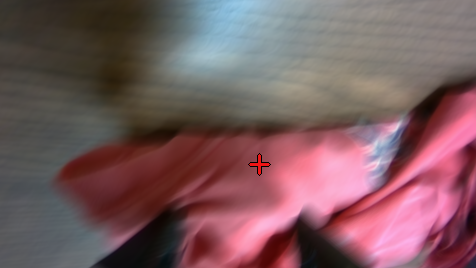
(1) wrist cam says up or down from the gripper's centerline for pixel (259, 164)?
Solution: up
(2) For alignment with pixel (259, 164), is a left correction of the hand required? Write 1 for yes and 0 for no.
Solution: 0
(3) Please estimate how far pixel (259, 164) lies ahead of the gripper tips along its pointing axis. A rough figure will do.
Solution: 24mm
